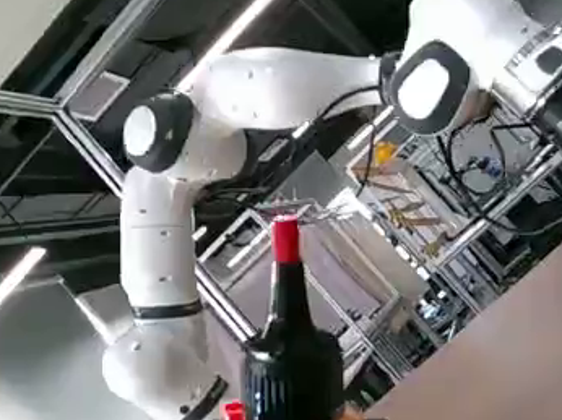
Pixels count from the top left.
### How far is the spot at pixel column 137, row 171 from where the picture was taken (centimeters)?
89.9 centimeters

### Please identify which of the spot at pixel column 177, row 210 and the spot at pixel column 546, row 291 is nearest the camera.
the spot at pixel column 177, row 210

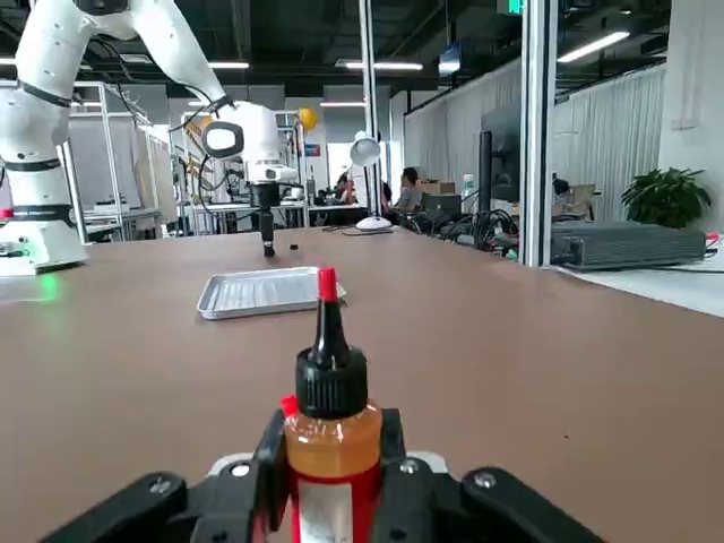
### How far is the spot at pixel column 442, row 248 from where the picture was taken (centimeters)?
109.1 centimeters

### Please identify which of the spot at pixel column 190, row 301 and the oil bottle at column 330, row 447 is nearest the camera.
the oil bottle at column 330, row 447

